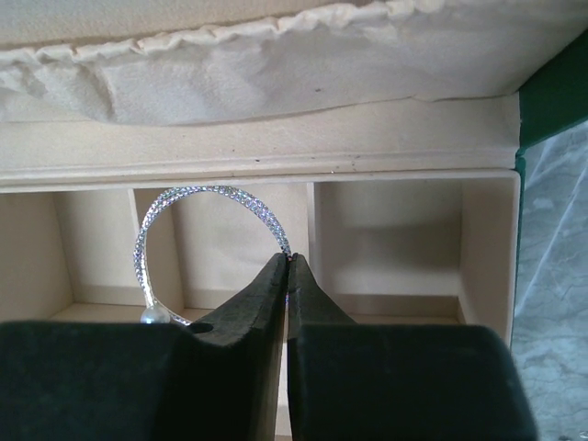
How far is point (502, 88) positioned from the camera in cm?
10.5

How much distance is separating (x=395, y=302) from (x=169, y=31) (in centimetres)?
15.9

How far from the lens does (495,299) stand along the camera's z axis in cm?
13.2

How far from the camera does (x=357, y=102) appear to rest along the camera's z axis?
11.7 cm

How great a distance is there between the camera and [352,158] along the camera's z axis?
0.123 m

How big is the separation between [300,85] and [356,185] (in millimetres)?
86

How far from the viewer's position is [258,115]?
113 mm

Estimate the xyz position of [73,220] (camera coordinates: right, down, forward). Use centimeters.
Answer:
(-13.1, 0.1, 20.6)

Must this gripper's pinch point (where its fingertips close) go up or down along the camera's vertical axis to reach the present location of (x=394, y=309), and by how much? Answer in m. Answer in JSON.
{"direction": "down", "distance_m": 0.029}

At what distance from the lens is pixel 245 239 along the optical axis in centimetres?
19.3

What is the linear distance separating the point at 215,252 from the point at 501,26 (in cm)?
16.2

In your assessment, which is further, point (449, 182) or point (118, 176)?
point (449, 182)

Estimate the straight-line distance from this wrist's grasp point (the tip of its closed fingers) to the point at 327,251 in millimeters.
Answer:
42

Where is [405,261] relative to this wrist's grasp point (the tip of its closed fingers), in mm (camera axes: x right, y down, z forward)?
(58, 3, 33)

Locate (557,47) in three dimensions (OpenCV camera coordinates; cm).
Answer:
(6.0, -4.0, 8.4)

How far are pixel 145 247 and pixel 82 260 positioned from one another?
73 millimetres

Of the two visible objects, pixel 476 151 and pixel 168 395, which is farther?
pixel 476 151

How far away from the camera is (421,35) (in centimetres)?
7.4

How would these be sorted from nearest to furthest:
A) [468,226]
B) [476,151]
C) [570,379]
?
[476,151] → [468,226] → [570,379]

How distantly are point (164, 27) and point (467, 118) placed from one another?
3.58 inches

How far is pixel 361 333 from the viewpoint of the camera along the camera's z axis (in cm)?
3.4

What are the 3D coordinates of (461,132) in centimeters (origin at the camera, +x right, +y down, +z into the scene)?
(5.2, -2.8, 11.6)

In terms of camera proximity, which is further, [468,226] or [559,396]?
[559,396]

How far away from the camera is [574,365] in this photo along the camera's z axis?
187 millimetres

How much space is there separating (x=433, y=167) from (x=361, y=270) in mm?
81

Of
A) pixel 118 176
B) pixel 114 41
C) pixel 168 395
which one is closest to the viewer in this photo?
pixel 168 395

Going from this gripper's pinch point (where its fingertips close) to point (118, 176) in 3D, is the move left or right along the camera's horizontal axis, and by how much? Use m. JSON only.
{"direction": "left", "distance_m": 0.064}
